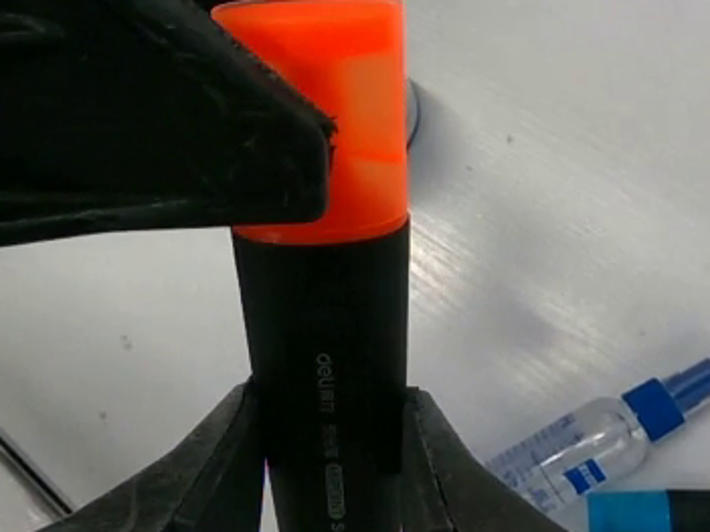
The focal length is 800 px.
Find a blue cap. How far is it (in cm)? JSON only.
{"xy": [636, 514], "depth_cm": 31.7}
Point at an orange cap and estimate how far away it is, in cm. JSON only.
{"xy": [334, 47], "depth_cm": 10.4}
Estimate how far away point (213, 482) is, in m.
0.097
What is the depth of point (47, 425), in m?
0.428
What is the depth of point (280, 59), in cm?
10.4
